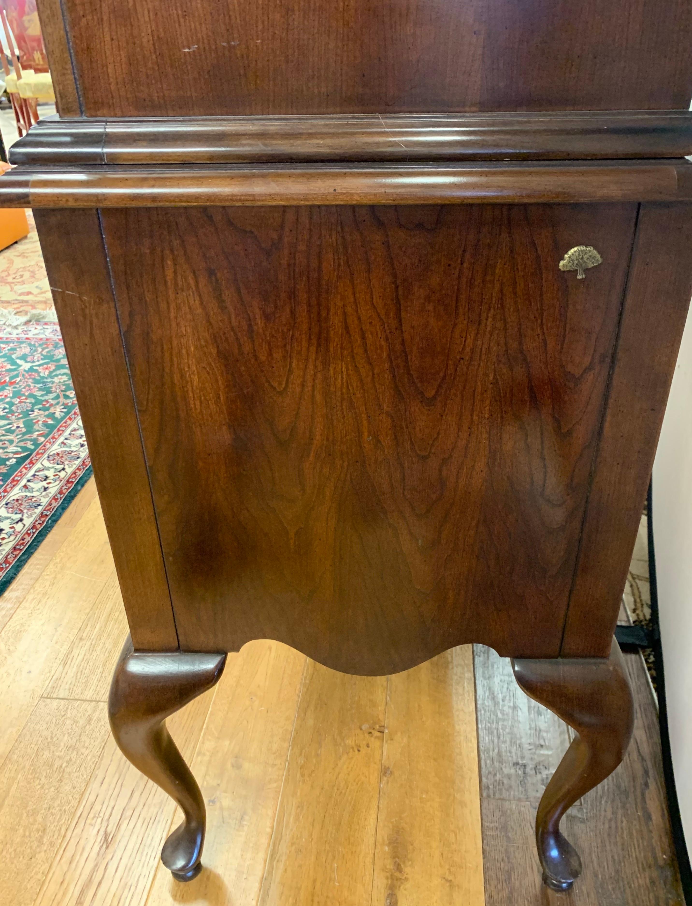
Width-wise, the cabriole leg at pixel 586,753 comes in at 13 cm.
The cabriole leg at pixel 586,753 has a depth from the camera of 117 cm.
